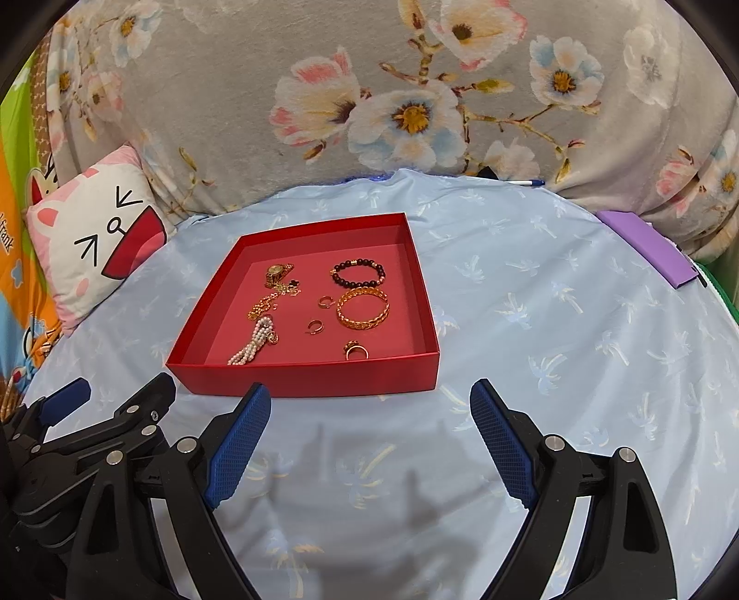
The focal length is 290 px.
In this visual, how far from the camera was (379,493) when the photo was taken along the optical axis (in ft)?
0.559

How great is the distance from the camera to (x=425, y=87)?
376 mm

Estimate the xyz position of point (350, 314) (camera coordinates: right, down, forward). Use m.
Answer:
(-0.022, 0.004, 0.308)

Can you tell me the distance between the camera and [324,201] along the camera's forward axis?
48.0cm

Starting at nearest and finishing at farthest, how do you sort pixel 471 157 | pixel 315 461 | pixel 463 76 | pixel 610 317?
pixel 315 461, pixel 610 317, pixel 463 76, pixel 471 157

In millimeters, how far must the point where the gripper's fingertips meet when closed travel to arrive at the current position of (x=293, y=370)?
96

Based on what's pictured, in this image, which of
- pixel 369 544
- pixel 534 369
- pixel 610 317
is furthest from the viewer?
pixel 610 317

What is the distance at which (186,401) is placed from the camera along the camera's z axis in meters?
0.238

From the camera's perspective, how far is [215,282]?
1.013 feet

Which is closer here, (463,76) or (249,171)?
(463,76)

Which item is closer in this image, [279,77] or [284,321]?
[284,321]

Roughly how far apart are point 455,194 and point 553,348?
313mm

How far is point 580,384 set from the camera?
20.5cm

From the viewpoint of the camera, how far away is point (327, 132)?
1.512ft

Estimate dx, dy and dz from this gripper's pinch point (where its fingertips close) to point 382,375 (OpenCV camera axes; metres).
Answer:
(0.007, 0.013, 0.085)

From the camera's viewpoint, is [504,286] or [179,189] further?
[179,189]

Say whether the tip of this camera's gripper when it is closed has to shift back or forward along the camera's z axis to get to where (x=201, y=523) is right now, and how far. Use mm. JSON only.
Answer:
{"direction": "back", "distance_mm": 89}

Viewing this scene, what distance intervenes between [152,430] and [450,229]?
0.417 m

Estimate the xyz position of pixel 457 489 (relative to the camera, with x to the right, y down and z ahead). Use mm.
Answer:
(60, 124, 165)

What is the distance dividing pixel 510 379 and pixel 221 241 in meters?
0.501

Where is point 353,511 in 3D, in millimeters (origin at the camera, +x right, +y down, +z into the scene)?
(-12, 138, 162)

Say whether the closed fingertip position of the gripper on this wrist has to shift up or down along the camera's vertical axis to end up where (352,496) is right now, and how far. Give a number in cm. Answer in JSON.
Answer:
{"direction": "down", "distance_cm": 9.4}

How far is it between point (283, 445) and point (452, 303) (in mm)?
220

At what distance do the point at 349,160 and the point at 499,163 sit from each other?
12.08 inches

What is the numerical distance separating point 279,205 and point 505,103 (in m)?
0.476

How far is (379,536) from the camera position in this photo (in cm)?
14.6

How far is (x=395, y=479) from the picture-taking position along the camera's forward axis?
0.582 feet
